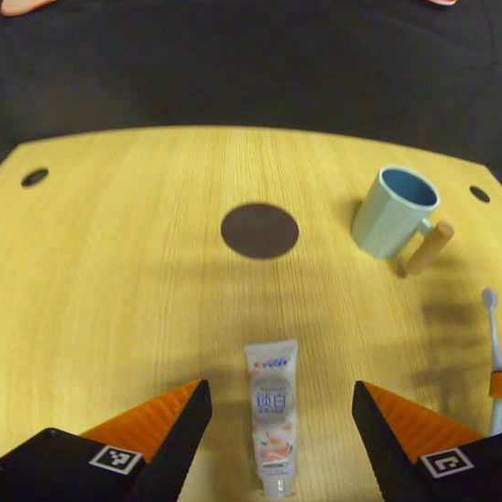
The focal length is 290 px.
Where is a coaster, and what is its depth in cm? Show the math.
Pixel: (258, 230)
Opposite edges: (221, 231), (299, 231)
Size in the image = 299 - 221 = 78 px
Physical size: about 8.7 cm
Depth = focal length * physical size / size in the image = 290 * 8.7 / 78 = 32.3 cm
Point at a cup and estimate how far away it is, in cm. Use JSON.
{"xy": [391, 211], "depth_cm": 27.0}
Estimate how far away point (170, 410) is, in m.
0.109
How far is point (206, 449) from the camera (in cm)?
18.0
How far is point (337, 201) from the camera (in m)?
0.373
